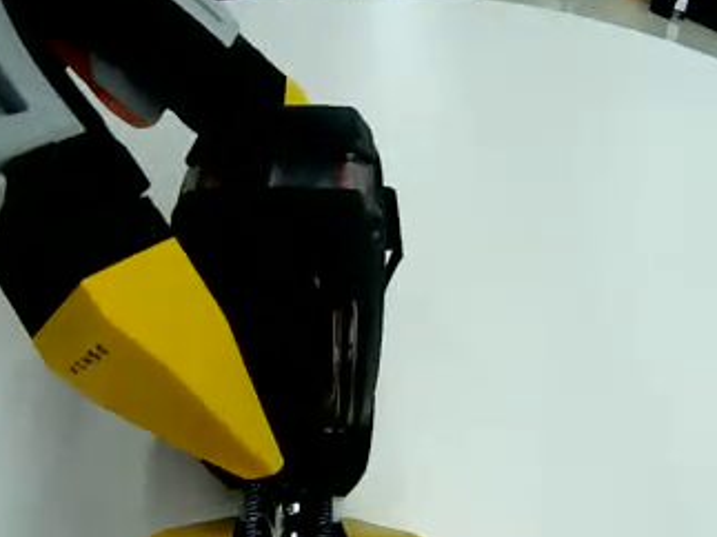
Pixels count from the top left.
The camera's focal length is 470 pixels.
### Need the camera-distance difference: the point at <491, 227> minus the point at <156, 236>. (Unit: meters) Leave out the unit.
0.128

### Need the camera-distance difference: the point at <482, 214> minus the point at <580, 453>. (Unit: meters) Leave out the unit.
0.067

### Need the camera-distance difference: the point at <513, 258> minus the point at <394, 418>. (Unit: meters) Leave out the unit.
0.045

### Give me the range from the camera to the point at <593, 331>. (Unit: meters) Leave out the unit.
0.166

### distance from the point at <394, 418> to the point at <580, 453>, in meters? Leave out the unit.
0.065

